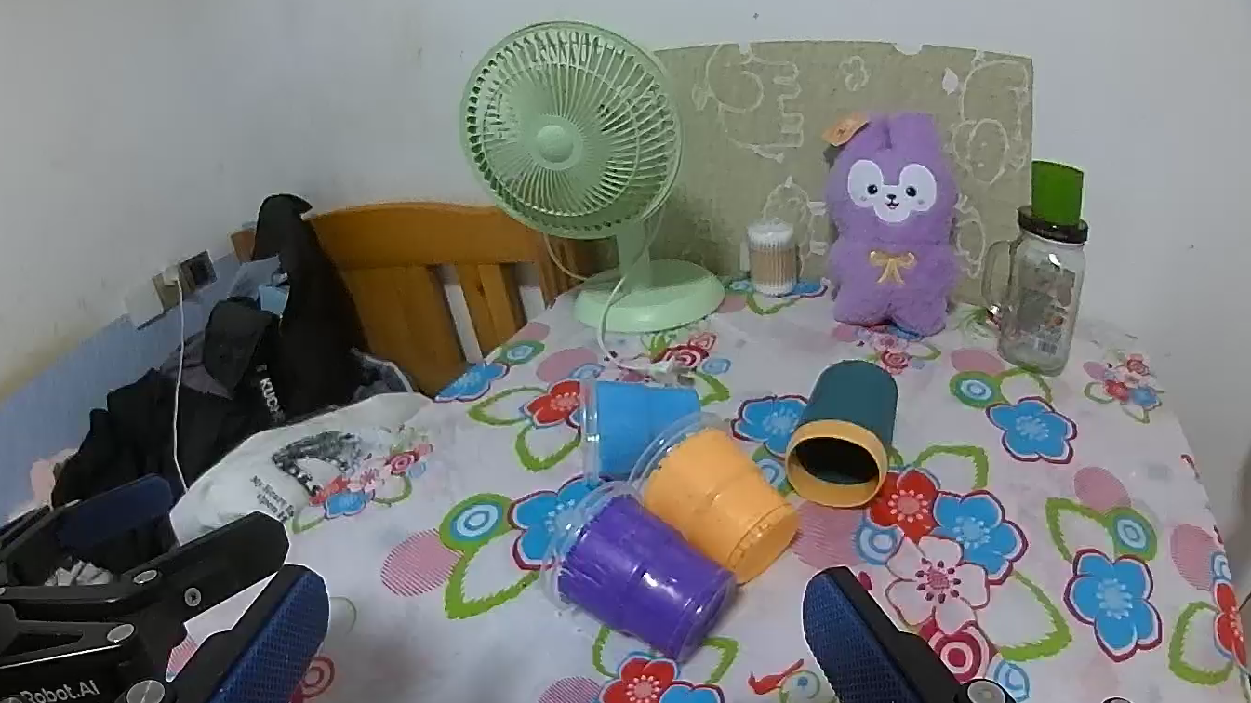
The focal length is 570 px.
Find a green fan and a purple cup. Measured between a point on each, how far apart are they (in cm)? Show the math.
Green fan: pixel (571, 134), depth: about 45.9 cm
Purple cup: pixel (618, 562), depth: about 26.7 cm
Gap in the image plane: about 31.2 cm
Depth gap = 45.9 - 26.7 = 19.2 cm
Total distance = sqrt(gap in the image plane^2 + depth gap^2) = sqrt(31.2^2 + 19.2^2) = 36.6 cm
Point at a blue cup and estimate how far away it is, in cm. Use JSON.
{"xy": [623, 419], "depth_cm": 38.4}
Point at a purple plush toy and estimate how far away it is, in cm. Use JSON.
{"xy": [892, 189], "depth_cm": 45.3}
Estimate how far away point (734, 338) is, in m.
0.546
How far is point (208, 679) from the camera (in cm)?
6.8
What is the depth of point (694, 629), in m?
0.253
